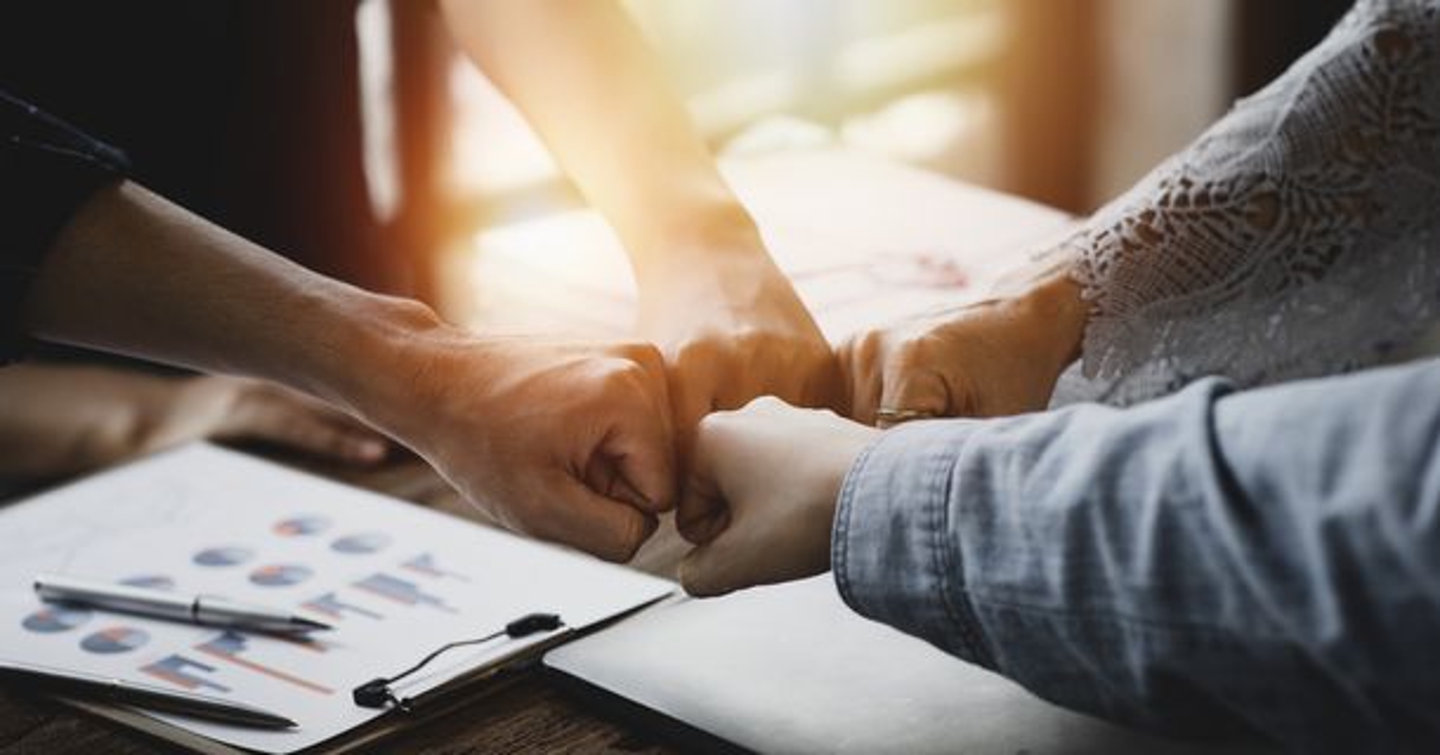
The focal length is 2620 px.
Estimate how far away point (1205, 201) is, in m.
1.333
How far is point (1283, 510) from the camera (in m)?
0.909
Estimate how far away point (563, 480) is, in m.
1.156
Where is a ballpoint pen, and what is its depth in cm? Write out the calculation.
Location: (173, 605)
Edge pixels: (36, 586), (329, 628)
Size in pixels = sqrt((329 - 36)^2 + (628 - 586)^2) = 296 px
Physical size ≈ 13.0 cm
Depth = focal length * physical size / size in pixels = 2620 * 13.0 / 296 = 115.1 cm
